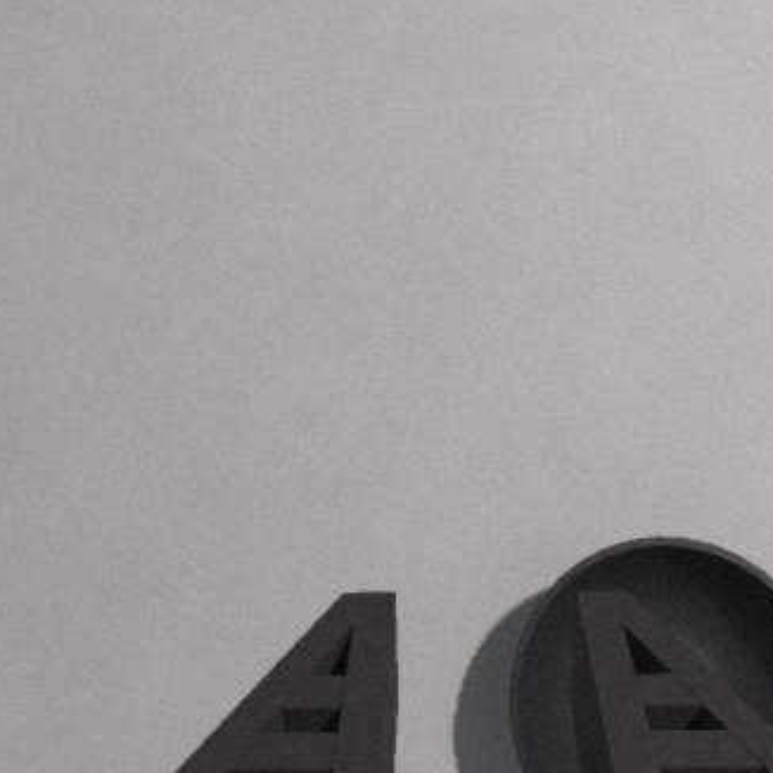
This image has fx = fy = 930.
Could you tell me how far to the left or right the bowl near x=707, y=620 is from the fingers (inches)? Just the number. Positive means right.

3.4

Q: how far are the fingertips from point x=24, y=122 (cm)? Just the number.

39.3

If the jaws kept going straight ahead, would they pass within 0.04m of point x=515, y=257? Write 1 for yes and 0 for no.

0

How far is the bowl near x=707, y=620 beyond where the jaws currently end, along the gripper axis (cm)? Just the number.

19.1

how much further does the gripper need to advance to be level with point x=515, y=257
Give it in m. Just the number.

0.291

